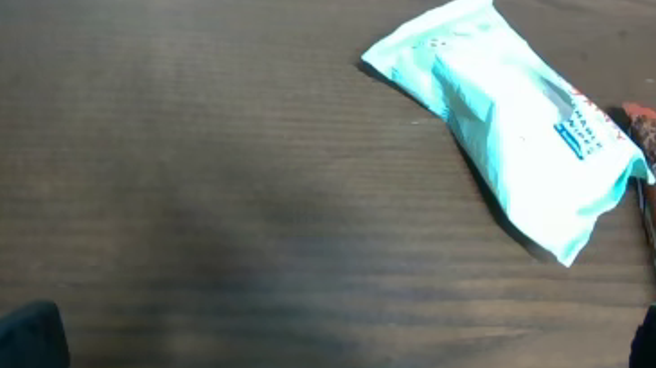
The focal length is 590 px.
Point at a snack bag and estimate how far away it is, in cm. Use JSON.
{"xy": [554, 157], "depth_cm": 22.9}
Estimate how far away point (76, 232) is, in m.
0.20
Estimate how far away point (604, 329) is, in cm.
22.5
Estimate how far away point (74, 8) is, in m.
0.26
